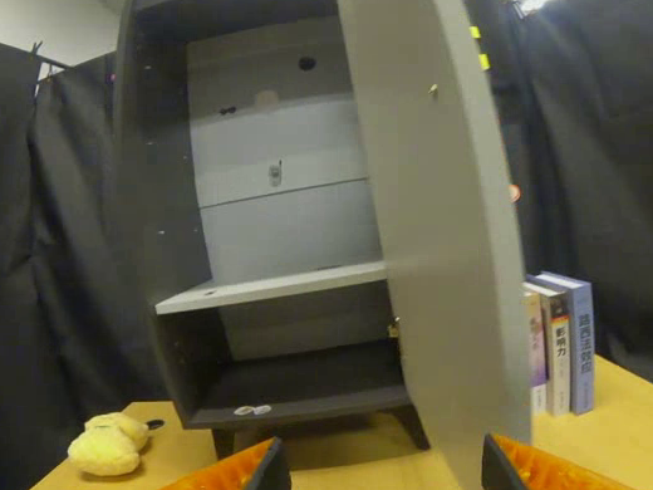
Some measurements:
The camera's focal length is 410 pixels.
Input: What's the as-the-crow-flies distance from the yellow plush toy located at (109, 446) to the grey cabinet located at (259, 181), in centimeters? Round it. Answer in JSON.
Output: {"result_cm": 65}
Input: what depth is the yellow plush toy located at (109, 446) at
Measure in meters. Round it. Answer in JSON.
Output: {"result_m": 0.57}
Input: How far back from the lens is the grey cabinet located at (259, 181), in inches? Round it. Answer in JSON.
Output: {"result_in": 32}
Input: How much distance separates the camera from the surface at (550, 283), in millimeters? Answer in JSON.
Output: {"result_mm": 550}
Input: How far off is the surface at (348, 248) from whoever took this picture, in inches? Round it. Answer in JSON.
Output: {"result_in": 32}
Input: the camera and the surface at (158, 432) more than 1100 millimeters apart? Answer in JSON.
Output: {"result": false}
